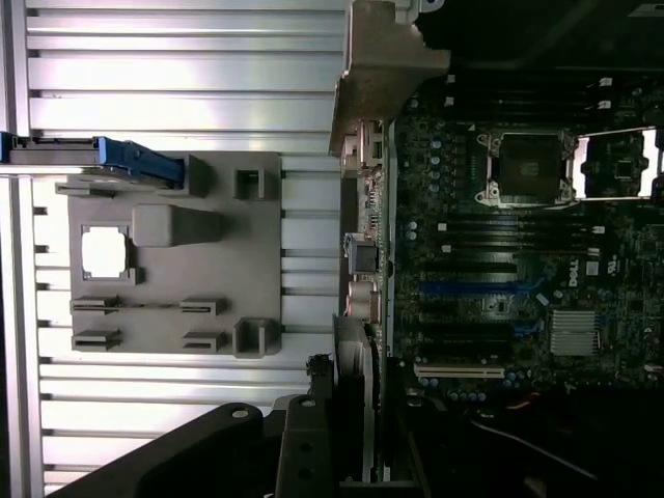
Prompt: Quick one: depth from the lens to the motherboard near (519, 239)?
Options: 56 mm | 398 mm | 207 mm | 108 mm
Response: 398 mm

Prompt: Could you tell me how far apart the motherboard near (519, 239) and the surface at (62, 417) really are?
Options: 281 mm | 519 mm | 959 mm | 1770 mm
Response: 519 mm

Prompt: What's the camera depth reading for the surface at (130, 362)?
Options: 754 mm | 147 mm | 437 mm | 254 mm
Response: 437 mm

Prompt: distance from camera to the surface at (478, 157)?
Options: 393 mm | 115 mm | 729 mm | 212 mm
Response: 393 mm

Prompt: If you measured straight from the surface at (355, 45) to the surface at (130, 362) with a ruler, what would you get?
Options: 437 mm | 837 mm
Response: 437 mm

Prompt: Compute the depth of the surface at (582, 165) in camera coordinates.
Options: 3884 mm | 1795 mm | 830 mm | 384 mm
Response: 384 mm

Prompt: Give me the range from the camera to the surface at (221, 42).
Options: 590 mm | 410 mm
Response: 410 mm

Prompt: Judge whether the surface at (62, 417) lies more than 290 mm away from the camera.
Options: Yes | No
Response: Yes

